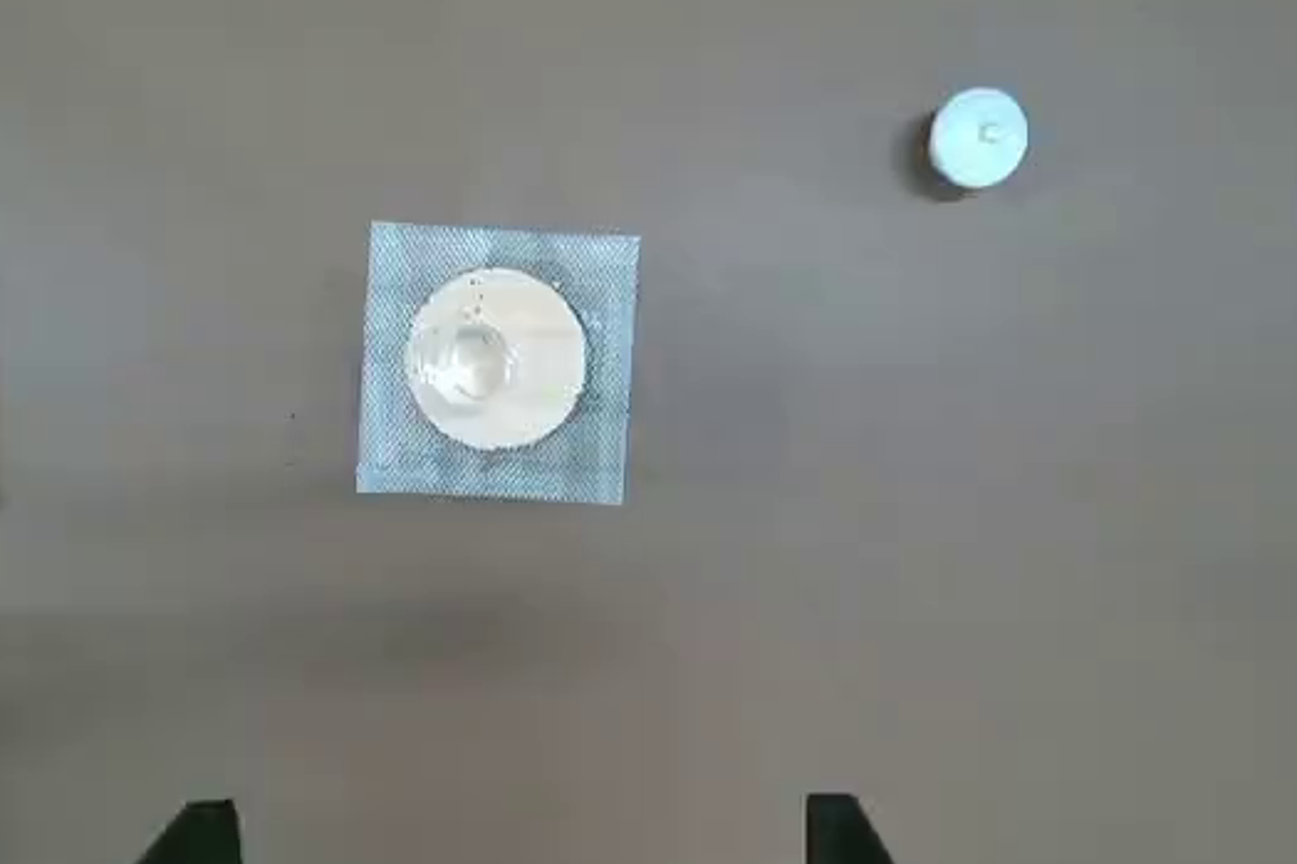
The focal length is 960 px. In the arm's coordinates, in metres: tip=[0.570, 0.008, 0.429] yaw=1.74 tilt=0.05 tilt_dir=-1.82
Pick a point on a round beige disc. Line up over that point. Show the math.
Round beige disc: at (496, 352)
Going straight down, the gripper lands at: (604, 490)
Gap right in the image ~ -0.045 m
Gap up in the image ~ 0.080 m
Image right, in the arm's axes = (cos(yaw), sin(yaw)) = (cos(1.74), sin(1.74)) = (-0.168, 0.986)
Image up, in the arm's axes = (-sin(yaw), cos(yaw)) = (-0.986, -0.168)
Move = gap right * image right + gap up * image up = -0.045 * (-0.168, 0.986) + 0.080 * (-0.986, -0.168) = (-0.071, -0.058) m
Target = tip + move = (0.570, 0.008) + (-0.071, -0.058) = (0.499, -0.050) m
Length of the move = sqrt((-0.071)**2 + (-0.058)**2) = 0.092 m
Lined up to begin with (within 0.02 m)? 0.092 >= 0.02, so no
